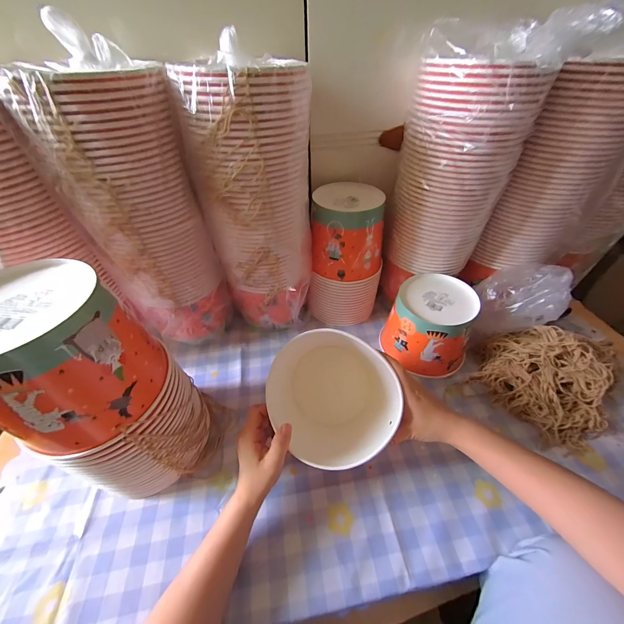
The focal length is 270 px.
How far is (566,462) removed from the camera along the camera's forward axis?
0.41 m

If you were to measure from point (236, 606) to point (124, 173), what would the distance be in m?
0.52

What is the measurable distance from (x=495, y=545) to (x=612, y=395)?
0.39 m

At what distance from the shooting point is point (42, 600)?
1.012ft

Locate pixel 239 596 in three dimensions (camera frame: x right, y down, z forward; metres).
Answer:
(-0.084, 0.330, 0.308)

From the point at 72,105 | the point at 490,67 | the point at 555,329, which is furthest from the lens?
the point at 555,329

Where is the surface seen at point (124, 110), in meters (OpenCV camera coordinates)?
(-0.206, -0.221, 0.291)

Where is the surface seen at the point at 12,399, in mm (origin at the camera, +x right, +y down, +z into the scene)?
(-236, 68, 208)

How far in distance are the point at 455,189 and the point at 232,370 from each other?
0.50 m

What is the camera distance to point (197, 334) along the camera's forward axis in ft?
1.71

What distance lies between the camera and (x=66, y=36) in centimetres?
27.7

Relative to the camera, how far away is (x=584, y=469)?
0.40 m

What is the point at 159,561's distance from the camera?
0.33m

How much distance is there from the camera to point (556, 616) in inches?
9.92

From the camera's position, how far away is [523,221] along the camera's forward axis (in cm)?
46.6

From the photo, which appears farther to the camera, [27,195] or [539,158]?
[539,158]

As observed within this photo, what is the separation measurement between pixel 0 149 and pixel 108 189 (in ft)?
0.37

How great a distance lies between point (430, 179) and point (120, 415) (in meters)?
0.51

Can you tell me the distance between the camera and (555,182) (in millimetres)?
413

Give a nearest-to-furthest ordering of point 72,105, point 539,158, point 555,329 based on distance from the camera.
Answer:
point 72,105
point 539,158
point 555,329

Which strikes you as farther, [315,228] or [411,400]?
[315,228]

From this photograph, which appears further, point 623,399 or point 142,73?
point 623,399

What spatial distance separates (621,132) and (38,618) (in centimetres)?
93.5
